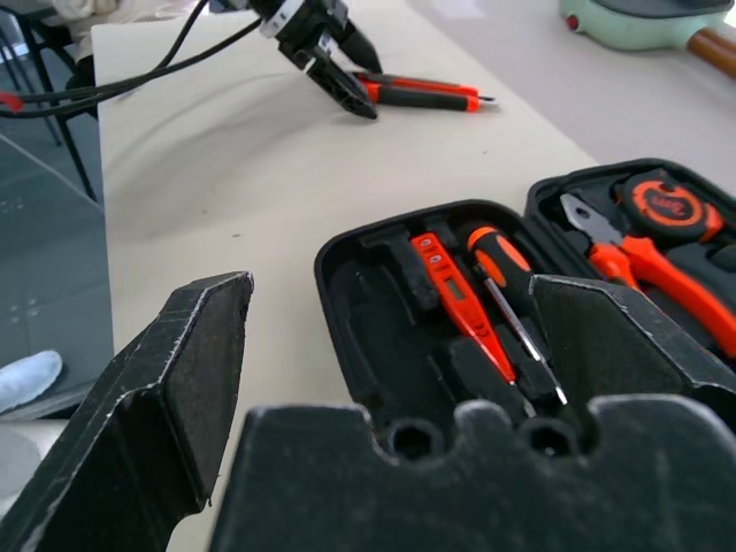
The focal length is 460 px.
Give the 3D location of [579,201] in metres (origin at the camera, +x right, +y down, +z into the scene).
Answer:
(0.147, -0.049, 0.307)

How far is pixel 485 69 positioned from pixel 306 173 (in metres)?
0.276

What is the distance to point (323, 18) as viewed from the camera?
0.368 metres

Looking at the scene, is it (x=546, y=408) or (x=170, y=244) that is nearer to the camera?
(x=546, y=408)

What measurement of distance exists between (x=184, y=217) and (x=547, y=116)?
35.2cm

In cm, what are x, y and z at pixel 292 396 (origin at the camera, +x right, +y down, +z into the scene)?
(-3.7, 6.5, 24.2)

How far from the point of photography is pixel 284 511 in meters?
0.042

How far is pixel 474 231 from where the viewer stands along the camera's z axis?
0.290m

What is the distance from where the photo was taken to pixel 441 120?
0.436 m

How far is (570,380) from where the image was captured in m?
0.086

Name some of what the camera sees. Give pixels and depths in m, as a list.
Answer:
- orange disc [665,205]: 0.300 m

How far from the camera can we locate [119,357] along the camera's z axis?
62 mm

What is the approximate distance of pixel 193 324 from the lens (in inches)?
2.66

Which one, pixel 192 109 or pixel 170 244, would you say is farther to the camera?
pixel 192 109

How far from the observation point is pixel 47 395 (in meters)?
1.027

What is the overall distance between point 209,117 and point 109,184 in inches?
4.62

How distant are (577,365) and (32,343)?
1355 millimetres

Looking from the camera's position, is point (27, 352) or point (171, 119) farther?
point (27, 352)
